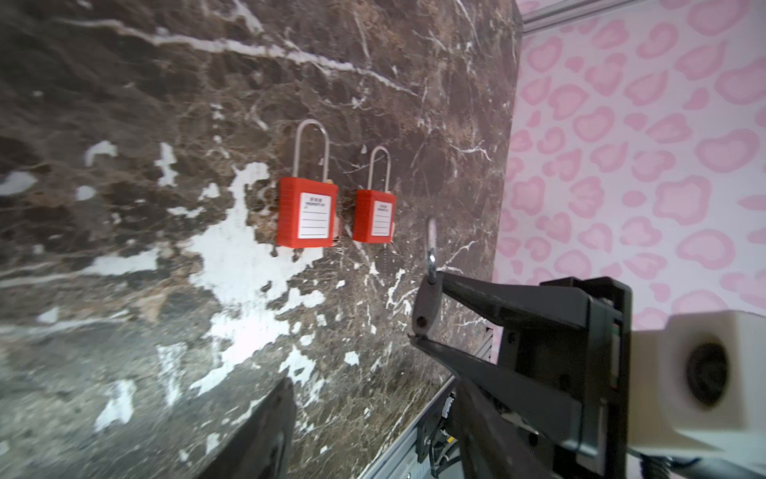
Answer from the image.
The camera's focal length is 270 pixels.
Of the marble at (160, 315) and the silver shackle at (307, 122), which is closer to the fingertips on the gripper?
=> The marble
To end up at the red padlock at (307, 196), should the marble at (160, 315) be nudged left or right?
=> Right
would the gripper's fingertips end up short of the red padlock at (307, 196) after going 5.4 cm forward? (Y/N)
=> Y
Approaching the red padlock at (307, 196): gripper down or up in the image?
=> Up
